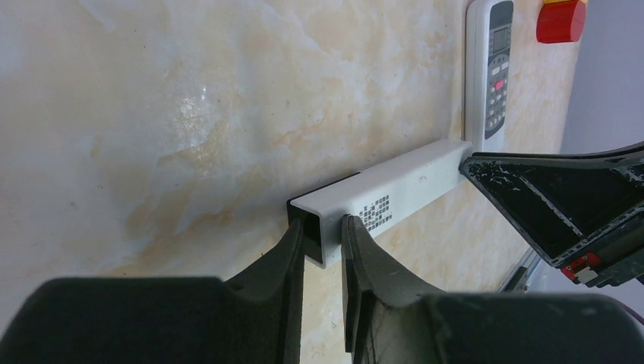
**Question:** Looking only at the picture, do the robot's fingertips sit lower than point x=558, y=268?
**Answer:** no

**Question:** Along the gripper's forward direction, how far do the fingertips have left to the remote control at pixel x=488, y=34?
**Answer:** 15.3 centimetres

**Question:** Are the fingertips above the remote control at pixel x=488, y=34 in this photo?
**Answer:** no

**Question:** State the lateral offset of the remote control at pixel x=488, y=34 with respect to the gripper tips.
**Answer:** right: 11.7 centimetres

